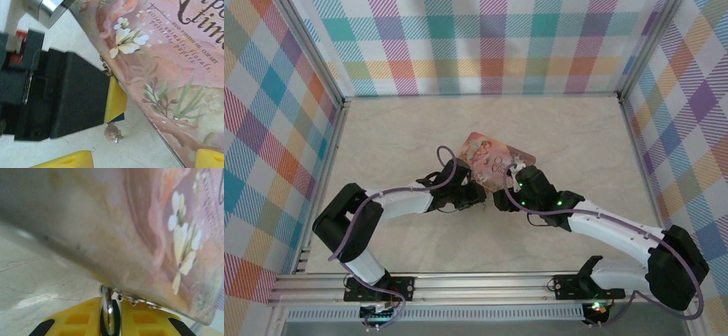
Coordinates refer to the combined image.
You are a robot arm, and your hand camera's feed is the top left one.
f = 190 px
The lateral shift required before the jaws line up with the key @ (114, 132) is 3 centimetres to the left.
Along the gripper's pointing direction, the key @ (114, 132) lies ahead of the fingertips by 11 centimetres.
